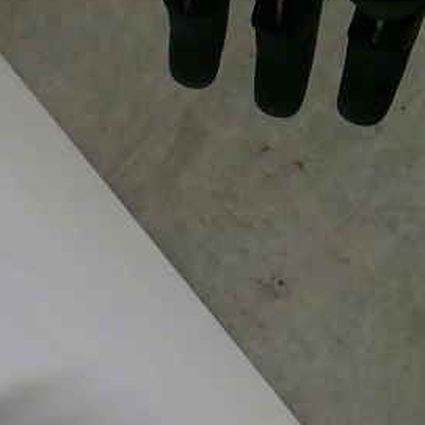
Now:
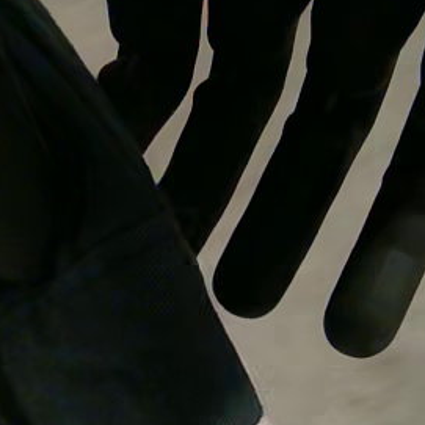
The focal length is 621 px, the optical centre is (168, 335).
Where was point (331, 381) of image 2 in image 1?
[403, 397]
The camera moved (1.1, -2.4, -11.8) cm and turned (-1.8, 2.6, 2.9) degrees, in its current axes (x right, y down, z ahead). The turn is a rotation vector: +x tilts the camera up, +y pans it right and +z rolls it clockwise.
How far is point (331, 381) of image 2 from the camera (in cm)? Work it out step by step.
In image 1: (403, 397)
Lens distortion: small
With the camera's turn undone = (403, 397) rotated by (1.8, -2.6, -2.9) degrees = (373, 365)
Disparity in x = 373 - 331 = 42 px
Pixels from centre = 373 - 168 = 205 px
Depth = (focal length * move right - pixels from centre * move ahead) / disparity = (621 * 1.1 - 205 * (-11.8)) / 42 = (683.1 - (-2419)) / 42 = 3102.1 / 42 = 73.9 cm
